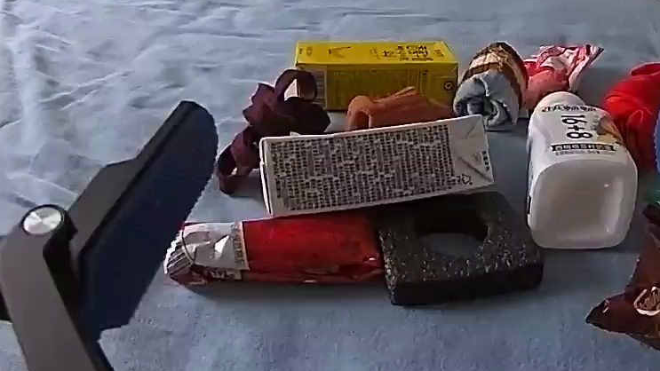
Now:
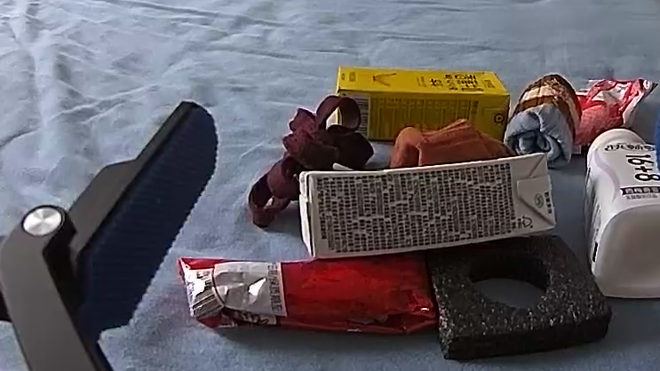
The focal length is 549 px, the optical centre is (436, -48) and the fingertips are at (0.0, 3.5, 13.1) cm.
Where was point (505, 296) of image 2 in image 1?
[446, 247]
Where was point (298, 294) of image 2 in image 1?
[259, 249]
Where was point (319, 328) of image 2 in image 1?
[278, 280]
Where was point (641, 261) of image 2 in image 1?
[574, 214]
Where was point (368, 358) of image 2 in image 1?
[322, 305]
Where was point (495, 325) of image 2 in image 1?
[435, 272]
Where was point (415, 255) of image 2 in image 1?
[363, 210]
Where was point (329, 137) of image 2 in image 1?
[287, 107]
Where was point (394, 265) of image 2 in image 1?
[344, 220]
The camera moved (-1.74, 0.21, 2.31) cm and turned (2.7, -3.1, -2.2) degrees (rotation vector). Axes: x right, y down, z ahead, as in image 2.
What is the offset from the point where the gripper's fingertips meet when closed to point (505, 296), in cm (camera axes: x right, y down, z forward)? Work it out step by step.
In image 1: (446, 247)
Lens distortion: too large to triangulate
Depth by eye ≈ 20.7 cm
Right of the camera ≈ 3.1 cm
Down from the camera ≈ 15.3 cm
Offset = (right, down, depth) - fingertips = (3.1, 15.3, 20.7) - (0.0, 3.5, 13.1) = (3.1, 11.8, 7.6) cm
Would closing now pinch that exact spot? no
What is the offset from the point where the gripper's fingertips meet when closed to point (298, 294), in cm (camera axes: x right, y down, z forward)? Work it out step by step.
In image 1: (259, 249)
Lens distortion: too large to triangulate
Depth by eye ≈ 17.5 cm
Right of the camera ≈ -5.2 cm
Down from the camera ≈ 13.1 cm
Offset = (right, down, depth) - fingertips = (-5.2, 13.1, 17.5) - (0.0, 3.5, 13.1) = (-5.2, 9.6, 4.4) cm
Would closing now pinch that exact spot? no
